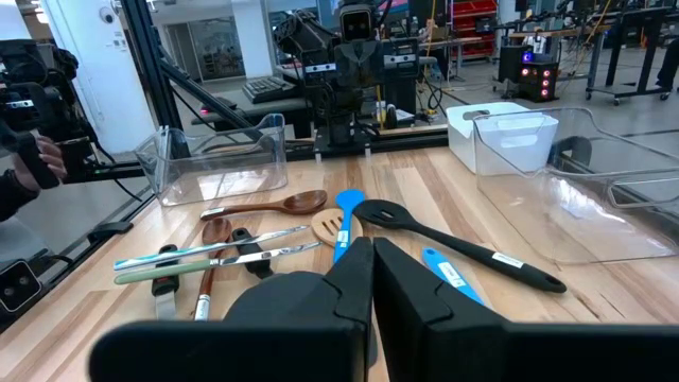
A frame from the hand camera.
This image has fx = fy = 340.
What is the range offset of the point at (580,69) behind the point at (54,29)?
169 centimeters

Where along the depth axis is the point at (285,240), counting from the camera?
46 centimeters

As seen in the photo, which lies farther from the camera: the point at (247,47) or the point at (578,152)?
the point at (247,47)

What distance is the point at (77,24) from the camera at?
326 centimeters

